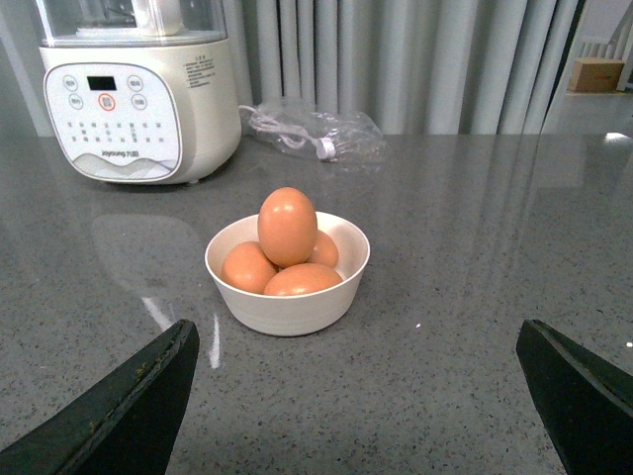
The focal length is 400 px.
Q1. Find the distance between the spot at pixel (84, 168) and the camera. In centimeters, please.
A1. Estimated at 47.0 cm.

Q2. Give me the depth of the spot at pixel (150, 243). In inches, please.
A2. The depth is 15.3 in.

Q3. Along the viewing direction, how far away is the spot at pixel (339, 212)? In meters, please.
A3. That's 0.446 m.

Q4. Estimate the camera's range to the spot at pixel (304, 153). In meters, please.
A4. Around 0.615 m.

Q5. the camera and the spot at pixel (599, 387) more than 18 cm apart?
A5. nope

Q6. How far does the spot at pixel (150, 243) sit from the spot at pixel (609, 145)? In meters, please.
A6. My estimate is 0.713 m.

